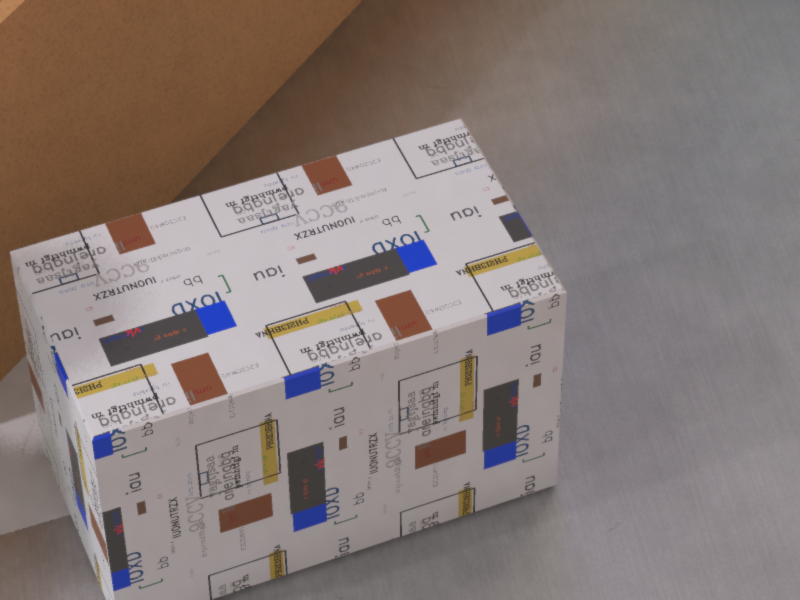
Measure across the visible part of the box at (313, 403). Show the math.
Actual span ≈ 10.4 cm
Opposite edges: (248, 181), (357, 550)
Span in the image = √((357 - 248)² + (550 - 181)²) = 385 px
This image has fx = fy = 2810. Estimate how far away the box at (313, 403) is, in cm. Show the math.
Depth = focal length · actual span / span in the image = 2810 · 10.4 / 385 = 75.9 cm
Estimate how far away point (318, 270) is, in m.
0.71
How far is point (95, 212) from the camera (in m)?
0.80
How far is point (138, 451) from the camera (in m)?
0.69
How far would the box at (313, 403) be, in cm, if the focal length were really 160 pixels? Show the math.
Depth = focal length · actual span / span in the image = 160 · 10.4 / 385 = 4.3 cm
